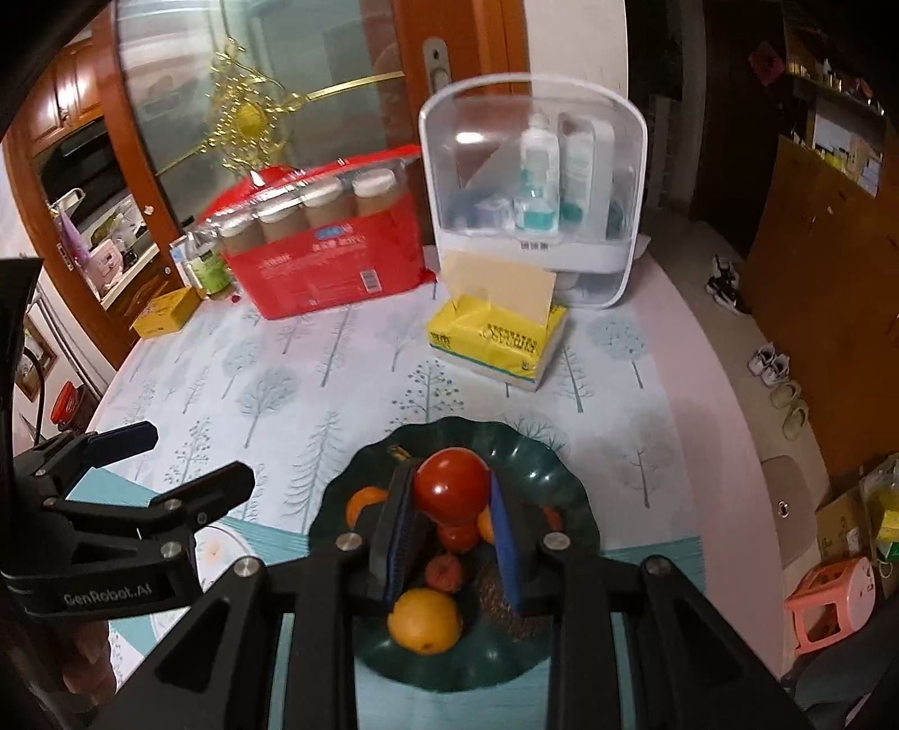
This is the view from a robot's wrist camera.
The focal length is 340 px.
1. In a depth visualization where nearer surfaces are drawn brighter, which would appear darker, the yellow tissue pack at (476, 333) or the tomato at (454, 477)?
the yellow tissue pack
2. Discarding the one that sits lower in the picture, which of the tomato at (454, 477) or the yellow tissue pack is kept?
the yellow tissue pack
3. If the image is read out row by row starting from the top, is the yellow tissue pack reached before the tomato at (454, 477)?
yes
